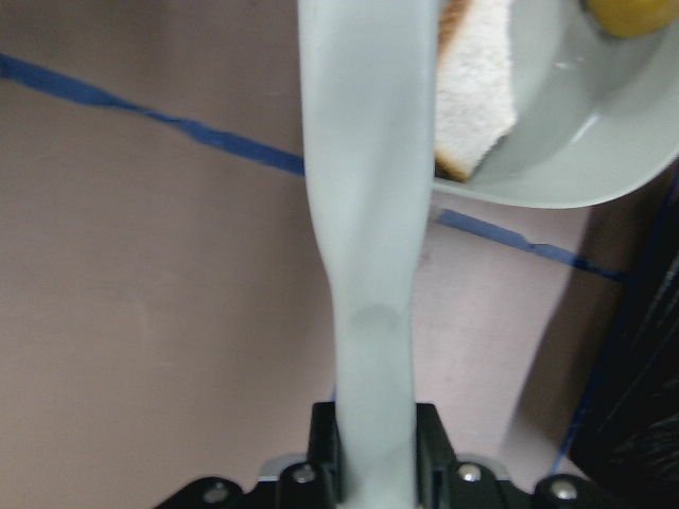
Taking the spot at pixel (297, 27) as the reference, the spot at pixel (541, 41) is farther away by 3.9 centimeters.
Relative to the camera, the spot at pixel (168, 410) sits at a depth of 27.4 centimeters.
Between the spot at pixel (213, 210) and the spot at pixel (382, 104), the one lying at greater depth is the spot at pixel (213, 210).
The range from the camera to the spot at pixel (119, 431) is 26.9 centimeters.
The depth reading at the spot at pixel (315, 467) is 11.7 centimeters.
